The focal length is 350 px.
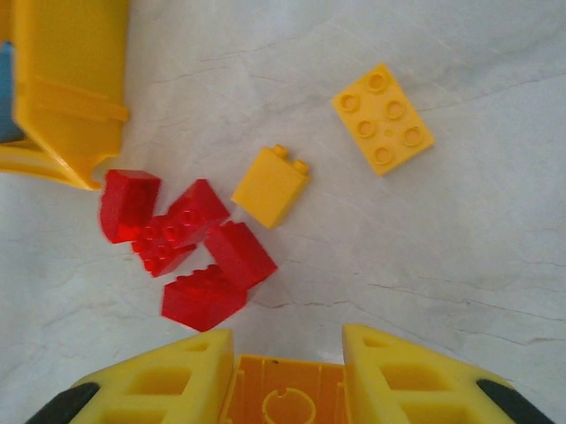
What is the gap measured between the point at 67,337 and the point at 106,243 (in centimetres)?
10.5

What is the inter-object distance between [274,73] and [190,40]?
69 millimetres

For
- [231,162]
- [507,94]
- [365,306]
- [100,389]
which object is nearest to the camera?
[100,389]

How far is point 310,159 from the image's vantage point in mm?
208

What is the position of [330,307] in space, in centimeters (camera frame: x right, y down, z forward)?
(3.1, 5.8, 21.1)

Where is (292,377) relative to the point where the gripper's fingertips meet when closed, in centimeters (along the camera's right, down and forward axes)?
(0.2, 1.2, 0.5)

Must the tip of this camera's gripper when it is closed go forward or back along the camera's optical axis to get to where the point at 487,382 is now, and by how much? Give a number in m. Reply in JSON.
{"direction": "back", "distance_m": 0.031}

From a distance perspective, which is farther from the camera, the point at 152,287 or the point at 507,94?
the point at 152,287

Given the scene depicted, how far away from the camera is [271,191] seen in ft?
0.665

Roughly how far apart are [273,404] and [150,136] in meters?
0.214

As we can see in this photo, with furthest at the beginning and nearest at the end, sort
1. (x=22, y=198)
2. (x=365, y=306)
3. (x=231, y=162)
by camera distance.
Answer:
(x=22, y=198)
(x=231, y=162)
(x=365, y=306)

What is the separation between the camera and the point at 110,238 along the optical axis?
0.768 ft

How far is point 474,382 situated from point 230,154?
0.193 metres

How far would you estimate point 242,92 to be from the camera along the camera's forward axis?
0.727ft

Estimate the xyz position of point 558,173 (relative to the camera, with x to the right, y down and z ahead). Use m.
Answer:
(0.132, -0.019, 0.162)

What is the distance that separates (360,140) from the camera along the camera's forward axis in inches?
6.98

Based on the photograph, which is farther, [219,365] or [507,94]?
[507,94]

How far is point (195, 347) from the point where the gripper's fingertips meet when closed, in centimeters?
2.5

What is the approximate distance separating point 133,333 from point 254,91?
20.8cm

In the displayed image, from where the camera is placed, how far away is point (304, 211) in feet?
0.697

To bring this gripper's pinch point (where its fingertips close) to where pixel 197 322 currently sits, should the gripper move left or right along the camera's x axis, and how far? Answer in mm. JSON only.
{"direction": "left", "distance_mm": 47}

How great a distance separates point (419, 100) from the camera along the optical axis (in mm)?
183

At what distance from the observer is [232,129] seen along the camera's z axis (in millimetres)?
227

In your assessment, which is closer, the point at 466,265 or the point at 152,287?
the point at 466,265

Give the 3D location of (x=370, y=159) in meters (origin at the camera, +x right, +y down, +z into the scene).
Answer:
(0.046, -0.027, 0.175)

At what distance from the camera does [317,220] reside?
0.688 ft

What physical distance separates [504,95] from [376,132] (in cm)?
6.4
